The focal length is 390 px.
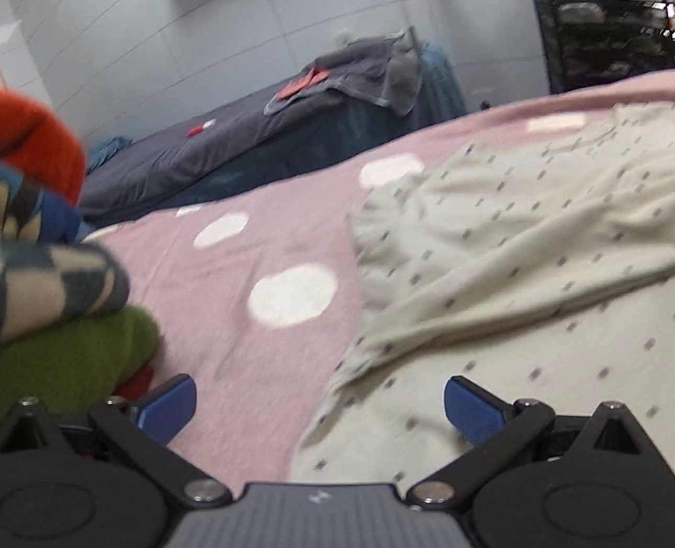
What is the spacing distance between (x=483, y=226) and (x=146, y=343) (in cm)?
26.5

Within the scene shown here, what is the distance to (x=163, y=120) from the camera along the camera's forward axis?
1761 mm

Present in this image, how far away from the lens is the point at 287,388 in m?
0.221

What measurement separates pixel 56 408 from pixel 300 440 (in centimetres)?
12.7

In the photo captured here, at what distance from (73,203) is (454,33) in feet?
4.643

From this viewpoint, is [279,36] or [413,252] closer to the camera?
[413,252]

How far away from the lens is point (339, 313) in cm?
26.0

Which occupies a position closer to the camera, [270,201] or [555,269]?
[555,269]

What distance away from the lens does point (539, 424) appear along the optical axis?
81 mm

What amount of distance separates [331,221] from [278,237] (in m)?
0.055

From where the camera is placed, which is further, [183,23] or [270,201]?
[183,23]

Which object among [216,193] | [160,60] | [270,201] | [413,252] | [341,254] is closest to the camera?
[413,252]

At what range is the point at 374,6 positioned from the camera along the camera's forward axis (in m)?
1.195

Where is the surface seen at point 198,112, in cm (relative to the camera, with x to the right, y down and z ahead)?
(-66.2, -78.7, 168.2)

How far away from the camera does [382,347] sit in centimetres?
20.4

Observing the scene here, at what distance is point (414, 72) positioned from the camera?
0.792 meters

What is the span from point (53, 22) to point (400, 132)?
2.274 m

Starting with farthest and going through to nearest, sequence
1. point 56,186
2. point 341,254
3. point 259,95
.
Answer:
point 259,95
point 341,254
point 56,186

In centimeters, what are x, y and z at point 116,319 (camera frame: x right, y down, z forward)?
(-14.8, 3.0, 23.0)

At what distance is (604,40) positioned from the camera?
2.210 feet

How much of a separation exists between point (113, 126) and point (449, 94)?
74.28 inches

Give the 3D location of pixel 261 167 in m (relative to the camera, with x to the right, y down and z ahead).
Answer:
(-0.190, -0.269, 0.942)

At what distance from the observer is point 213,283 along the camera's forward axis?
34.5 centimetres
